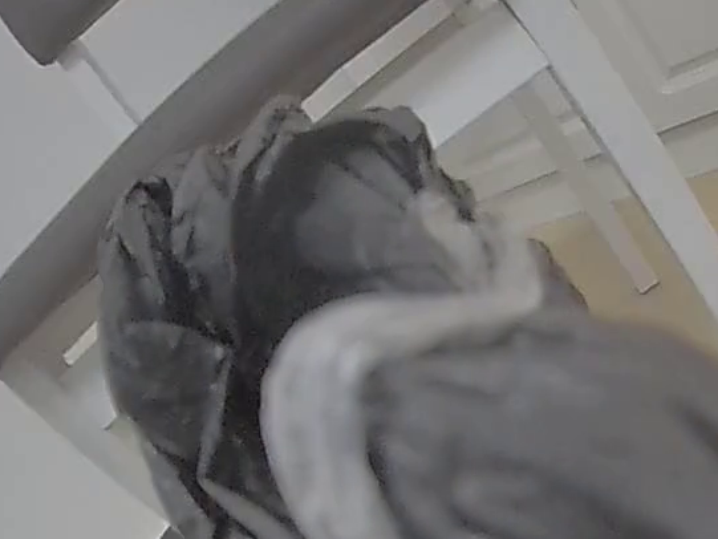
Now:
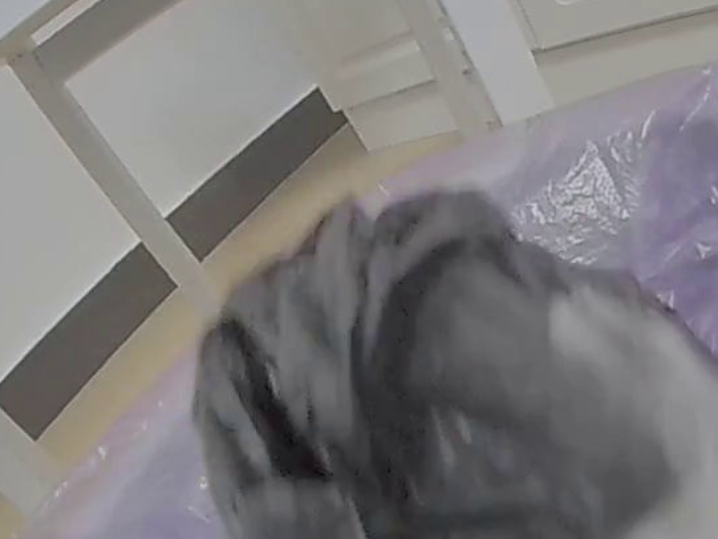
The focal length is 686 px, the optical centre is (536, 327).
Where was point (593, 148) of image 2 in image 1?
out of view
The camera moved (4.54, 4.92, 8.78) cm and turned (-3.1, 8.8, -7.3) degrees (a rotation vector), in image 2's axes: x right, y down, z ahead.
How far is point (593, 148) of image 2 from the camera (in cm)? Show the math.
Same point in image 1: out of view, so can't triangulate
Estimated depth ≈ 15.1 cm
